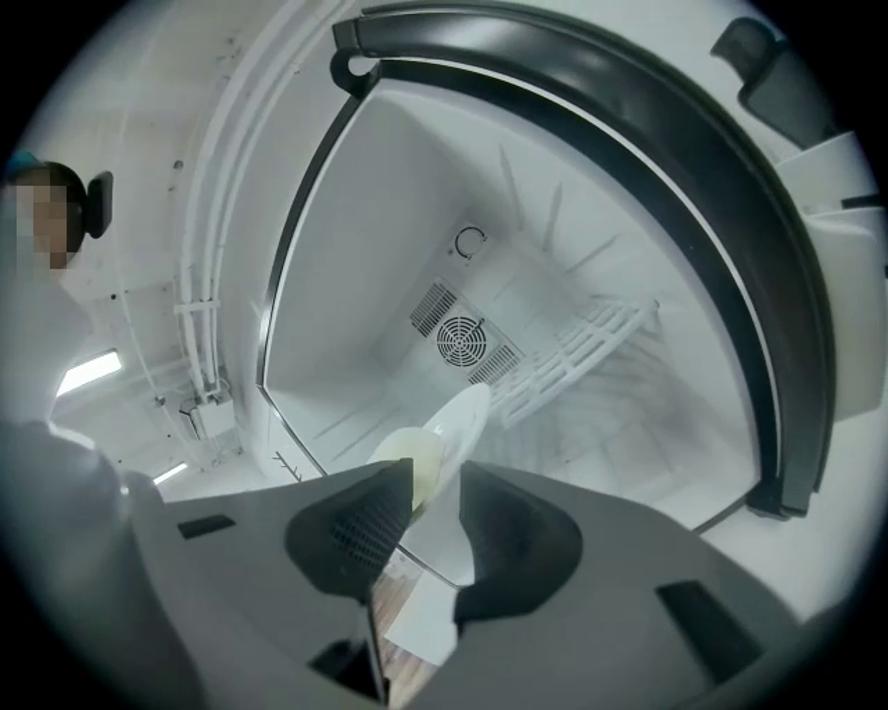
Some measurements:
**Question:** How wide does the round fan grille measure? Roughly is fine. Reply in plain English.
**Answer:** About 8 cm.

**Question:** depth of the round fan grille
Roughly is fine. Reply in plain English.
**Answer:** Roughly 32 cm from the viewpoint.

